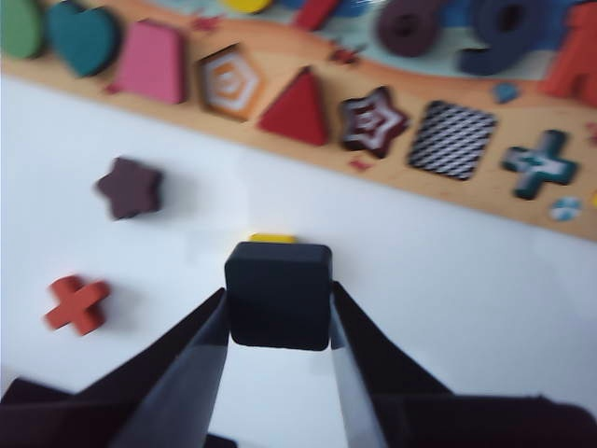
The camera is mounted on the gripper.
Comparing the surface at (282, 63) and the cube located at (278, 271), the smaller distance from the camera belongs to the cube located at (278, 271).
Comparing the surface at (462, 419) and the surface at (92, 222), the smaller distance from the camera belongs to the surface at (462, 419).
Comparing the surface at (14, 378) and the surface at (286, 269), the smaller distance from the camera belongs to the surface at (286, 269).
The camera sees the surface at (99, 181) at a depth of 0.23 meters.
